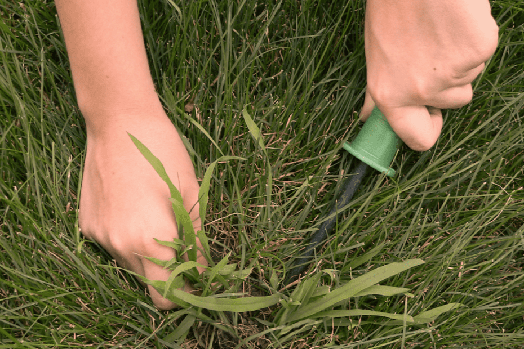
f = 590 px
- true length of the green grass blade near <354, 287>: 8.8cm
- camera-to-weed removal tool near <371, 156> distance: 40.5cm
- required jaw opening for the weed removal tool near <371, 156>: 2.9cm
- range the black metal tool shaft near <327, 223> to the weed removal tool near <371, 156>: 5.5cm
